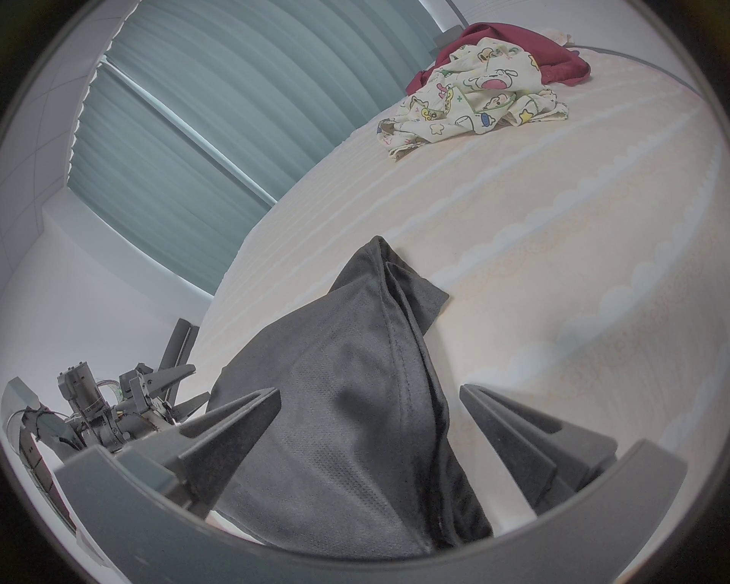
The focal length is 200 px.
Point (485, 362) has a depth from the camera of 0.091 m.
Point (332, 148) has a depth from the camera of 1.217 m.
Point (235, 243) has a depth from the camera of 1.671 m.
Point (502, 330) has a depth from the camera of 0.093 m.
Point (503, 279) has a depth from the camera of 0.105 m.
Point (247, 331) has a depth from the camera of 0.326 m.
